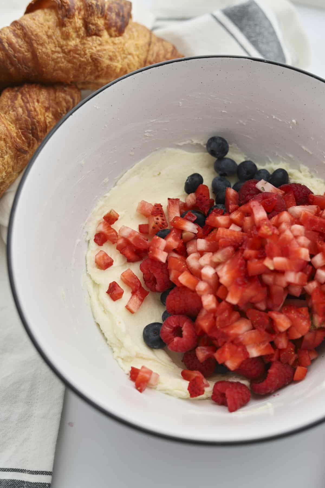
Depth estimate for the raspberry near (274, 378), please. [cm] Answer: 34.3 cm, roughly.
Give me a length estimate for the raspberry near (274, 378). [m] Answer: Roughly 0.023 m at its longest.
